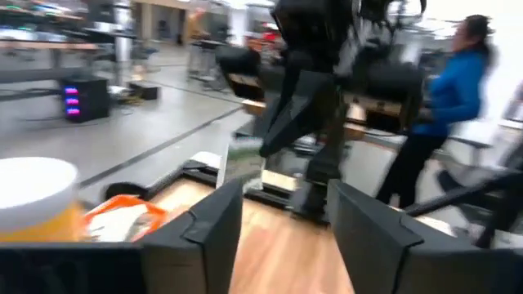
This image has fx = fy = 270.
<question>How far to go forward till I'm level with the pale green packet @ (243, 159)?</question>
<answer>89 millimeters</answer>
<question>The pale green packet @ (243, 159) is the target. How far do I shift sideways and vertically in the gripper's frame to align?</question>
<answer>25 millimeters left; 20 millimeters down</answer>
